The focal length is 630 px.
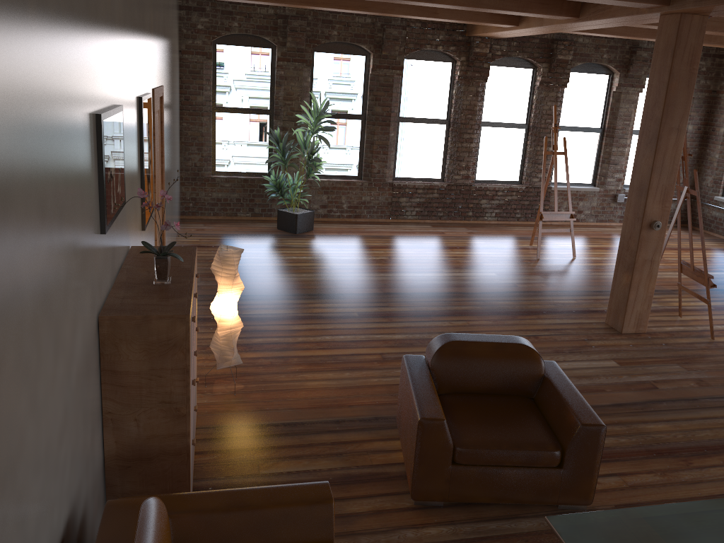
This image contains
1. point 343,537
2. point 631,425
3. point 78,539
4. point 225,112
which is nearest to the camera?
point 78,539

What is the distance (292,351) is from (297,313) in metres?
0.88

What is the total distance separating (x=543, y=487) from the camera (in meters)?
3.55

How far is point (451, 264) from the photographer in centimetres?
839

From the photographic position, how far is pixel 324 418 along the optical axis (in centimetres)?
440

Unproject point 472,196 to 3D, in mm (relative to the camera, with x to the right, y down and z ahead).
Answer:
(1917, -791, 10851)

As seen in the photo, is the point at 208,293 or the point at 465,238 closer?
the point at 208,293

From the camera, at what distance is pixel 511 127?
35.6 feet

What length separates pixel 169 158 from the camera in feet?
23.9

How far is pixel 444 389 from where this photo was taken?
401 centimetres

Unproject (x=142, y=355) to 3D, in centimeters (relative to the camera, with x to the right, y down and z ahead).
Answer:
(-103, 53, 293)

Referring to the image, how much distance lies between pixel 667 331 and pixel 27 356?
6.29 meters

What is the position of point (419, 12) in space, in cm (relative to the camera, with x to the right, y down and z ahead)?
(73, -292, 795)

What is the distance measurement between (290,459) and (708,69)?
425 inches

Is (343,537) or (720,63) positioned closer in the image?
(343,537)

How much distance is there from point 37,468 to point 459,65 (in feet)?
30.8

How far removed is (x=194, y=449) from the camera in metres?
3.90

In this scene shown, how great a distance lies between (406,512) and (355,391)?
1.39 m

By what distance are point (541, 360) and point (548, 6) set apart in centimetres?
440

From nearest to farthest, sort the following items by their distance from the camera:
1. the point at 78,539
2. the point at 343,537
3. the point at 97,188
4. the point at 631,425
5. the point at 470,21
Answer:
the point at 78,539 → the point at 97,188 → the point at 343,537 → the point at 631,425 → the point at 470,21

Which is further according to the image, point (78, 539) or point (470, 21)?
point (470, 21)

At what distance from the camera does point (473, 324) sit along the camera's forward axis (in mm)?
6316

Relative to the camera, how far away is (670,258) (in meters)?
9.50
